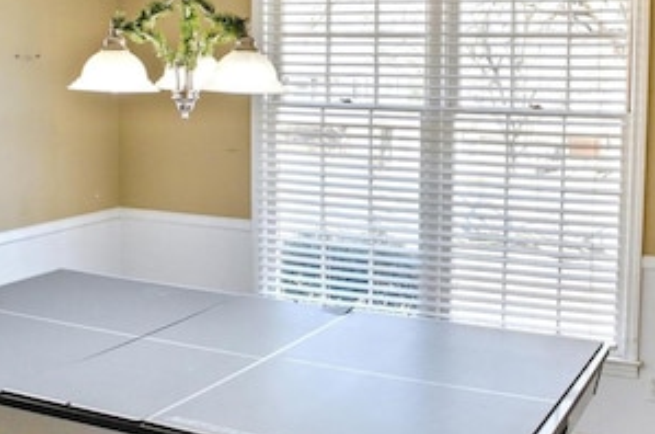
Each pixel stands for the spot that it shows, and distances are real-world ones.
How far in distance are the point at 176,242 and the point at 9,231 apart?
34.3 inches

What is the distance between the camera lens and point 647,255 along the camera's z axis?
12.9ft

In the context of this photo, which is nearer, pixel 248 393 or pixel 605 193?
pixel 248 393

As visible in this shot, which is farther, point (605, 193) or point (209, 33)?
point (605, 193)

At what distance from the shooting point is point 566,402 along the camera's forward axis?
2.47 meters

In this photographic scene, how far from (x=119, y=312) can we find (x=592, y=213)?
1.98 metres

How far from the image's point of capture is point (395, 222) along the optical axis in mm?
4403

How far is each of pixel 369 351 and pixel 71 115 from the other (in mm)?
2529

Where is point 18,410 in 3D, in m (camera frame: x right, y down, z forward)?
(-0.78, 0.49, 2.52)

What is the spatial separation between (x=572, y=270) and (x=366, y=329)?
136 centimetres

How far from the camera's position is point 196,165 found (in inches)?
193

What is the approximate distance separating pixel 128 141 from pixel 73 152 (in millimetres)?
364

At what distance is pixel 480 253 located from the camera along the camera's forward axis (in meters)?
4.22

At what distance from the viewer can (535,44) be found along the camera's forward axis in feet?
13.1

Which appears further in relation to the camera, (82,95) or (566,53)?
(82,95)

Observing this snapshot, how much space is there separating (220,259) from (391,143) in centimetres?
116

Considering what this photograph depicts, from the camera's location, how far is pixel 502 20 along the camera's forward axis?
4021 millimetres

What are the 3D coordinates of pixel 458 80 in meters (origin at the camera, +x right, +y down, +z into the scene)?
(0.59, -0.61, 4.17)

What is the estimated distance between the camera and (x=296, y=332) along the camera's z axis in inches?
120

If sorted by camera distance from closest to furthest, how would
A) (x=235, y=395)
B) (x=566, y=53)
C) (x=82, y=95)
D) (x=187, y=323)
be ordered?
(x=235, y=395) < (x=187, y=323) < (x=566, y=53) < (x=82, y=95)

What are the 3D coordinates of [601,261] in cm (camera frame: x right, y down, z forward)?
(116, 19, 399)

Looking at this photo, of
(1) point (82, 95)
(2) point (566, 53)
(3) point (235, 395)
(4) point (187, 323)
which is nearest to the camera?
(3) point (235, 395)

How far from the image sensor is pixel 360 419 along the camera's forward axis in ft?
7.67
